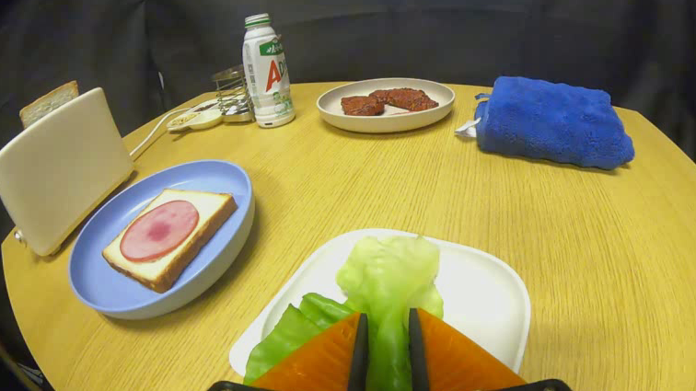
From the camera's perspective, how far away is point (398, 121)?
1.200 ft

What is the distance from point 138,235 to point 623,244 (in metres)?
0.444

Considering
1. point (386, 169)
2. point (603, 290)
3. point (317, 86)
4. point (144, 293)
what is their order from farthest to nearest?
point (317, 86)
point (386, 169)
point (144, 293)
point (603, 290)

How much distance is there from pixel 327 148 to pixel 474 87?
0.390 meters

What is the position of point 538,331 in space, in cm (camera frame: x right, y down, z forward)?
(11.3, 9.7, 13.9)

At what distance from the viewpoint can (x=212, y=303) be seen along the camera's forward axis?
0.197 metres

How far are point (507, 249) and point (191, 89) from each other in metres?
1.009

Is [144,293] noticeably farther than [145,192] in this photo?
No

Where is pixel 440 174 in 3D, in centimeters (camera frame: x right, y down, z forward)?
(9.4, -2.5, 29.7)

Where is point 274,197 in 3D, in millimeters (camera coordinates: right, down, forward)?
(-75, 2, 302)

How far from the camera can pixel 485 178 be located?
279 millimetres

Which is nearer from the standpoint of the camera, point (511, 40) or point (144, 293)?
point (144, 293)

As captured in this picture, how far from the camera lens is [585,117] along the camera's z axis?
24.3 centimetres

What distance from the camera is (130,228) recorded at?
0.826 ft

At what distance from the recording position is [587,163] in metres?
0.262

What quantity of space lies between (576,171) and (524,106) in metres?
0.106

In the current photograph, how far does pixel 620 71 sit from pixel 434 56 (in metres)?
0.459

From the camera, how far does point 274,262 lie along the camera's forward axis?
8.85 inches

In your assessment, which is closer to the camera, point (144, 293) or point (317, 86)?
point (144, 293)

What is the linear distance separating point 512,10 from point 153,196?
2.528ft

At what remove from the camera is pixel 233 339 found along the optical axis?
0.170 metres

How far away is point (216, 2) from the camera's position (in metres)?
0.673

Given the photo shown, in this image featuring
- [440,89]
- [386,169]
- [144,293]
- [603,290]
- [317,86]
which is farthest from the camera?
[317,86]
